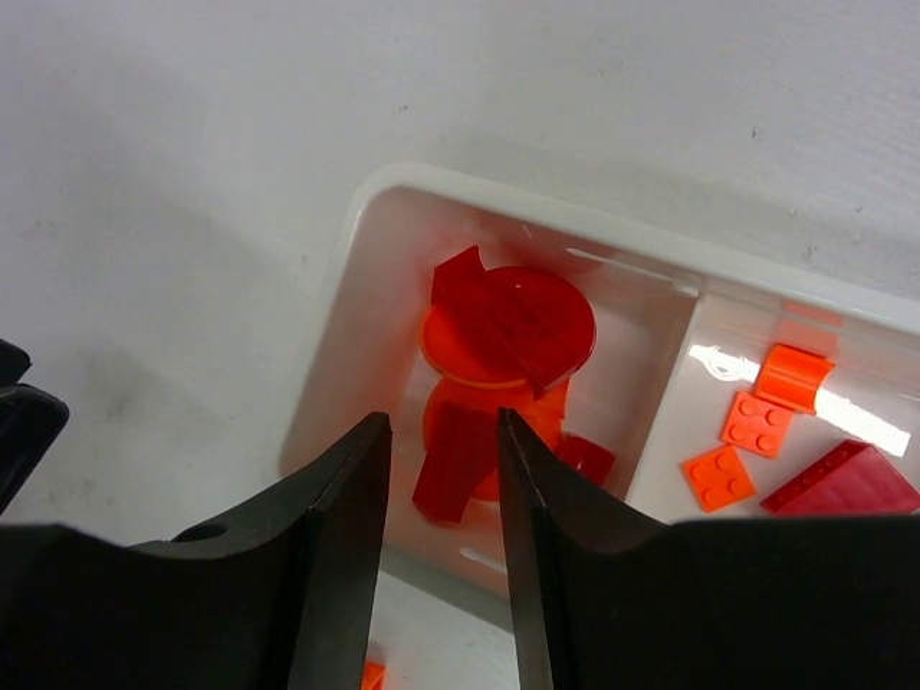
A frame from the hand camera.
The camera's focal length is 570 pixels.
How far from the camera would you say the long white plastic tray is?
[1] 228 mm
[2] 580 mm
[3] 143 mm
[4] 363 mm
[3] 143 mm
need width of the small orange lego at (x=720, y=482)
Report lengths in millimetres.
16 mm
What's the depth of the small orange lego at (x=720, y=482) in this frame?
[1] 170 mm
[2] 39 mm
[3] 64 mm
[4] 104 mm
[1] 170 mm
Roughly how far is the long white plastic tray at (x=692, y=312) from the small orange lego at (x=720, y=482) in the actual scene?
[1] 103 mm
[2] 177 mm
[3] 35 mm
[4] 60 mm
[4] 60 mm
